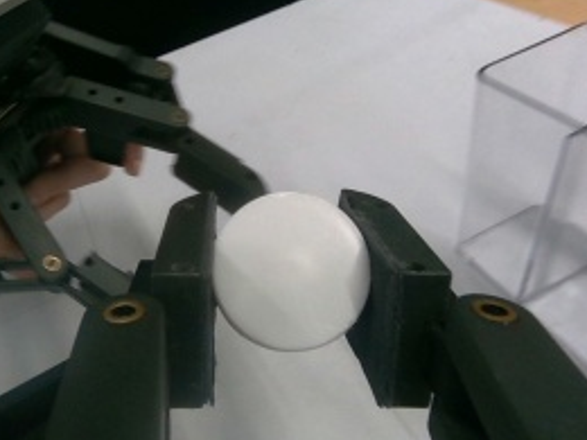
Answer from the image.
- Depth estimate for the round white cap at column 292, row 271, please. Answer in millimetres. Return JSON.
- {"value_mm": 83}
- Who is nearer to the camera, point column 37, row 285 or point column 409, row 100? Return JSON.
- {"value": "point column 37, row 285"}
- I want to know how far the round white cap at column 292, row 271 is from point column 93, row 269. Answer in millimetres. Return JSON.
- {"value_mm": 94}
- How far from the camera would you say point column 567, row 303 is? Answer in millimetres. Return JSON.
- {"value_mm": 209}
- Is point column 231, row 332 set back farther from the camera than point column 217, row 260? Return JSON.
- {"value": true}
